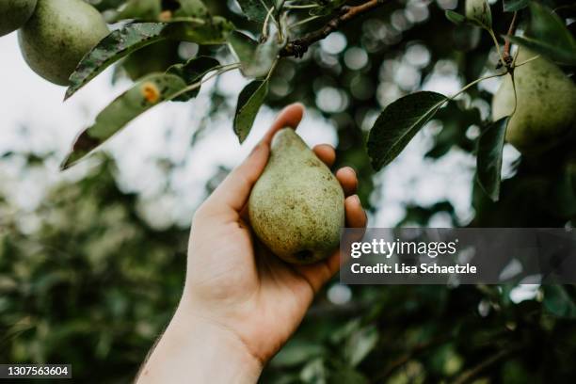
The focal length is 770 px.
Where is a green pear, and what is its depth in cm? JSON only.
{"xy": [296, 202], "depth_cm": 49.9}
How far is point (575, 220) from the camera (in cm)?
64.2
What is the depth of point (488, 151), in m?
0.478
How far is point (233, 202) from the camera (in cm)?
57.9
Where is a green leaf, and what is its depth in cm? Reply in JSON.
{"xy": [143, 40], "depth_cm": 40.9}
